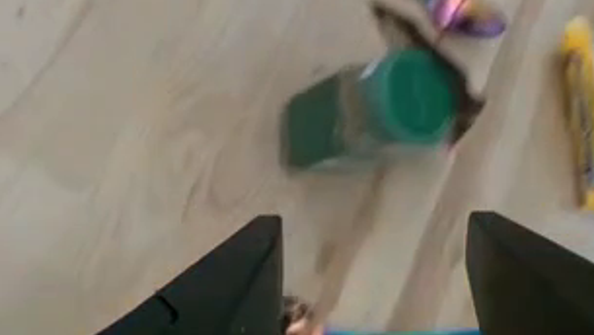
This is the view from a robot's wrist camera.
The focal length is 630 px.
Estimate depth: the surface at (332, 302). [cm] 36.2 centimetres
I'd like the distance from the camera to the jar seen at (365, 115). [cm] 28.2 centimetres
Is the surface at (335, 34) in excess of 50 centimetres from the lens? no
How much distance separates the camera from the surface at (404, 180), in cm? 39.3 centimetres
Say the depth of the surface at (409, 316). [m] 0.381 metres
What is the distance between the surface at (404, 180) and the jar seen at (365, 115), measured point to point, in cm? 12.1 centimetres
